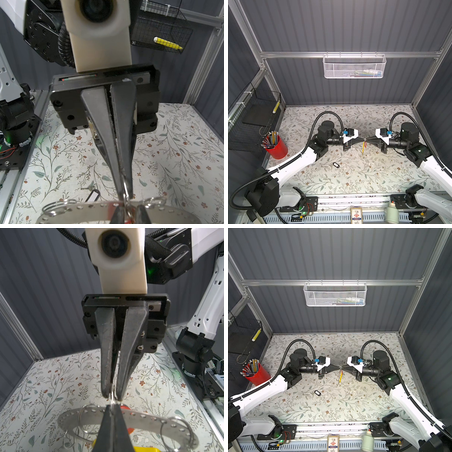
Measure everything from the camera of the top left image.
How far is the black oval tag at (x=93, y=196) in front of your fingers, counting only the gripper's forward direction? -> 21.2 centimeters
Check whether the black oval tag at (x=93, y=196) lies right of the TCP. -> Nope
